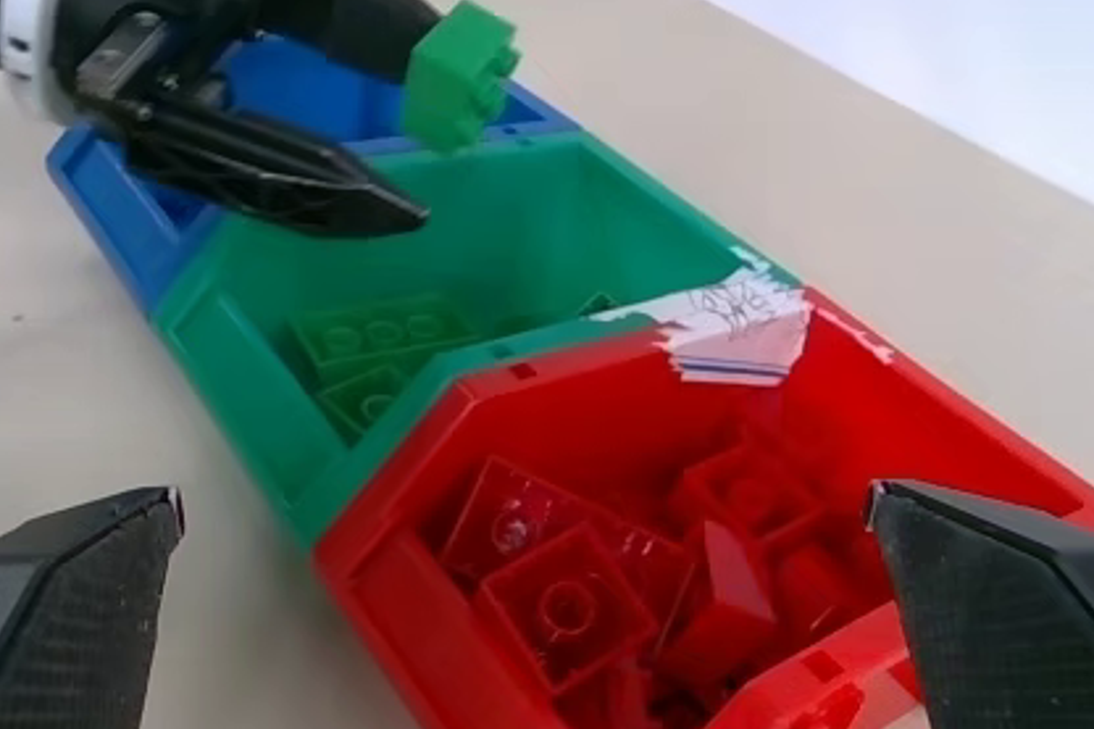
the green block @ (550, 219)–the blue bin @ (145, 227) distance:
5.8 in.
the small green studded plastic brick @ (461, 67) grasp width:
1.1 in.
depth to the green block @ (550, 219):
15.8 in.
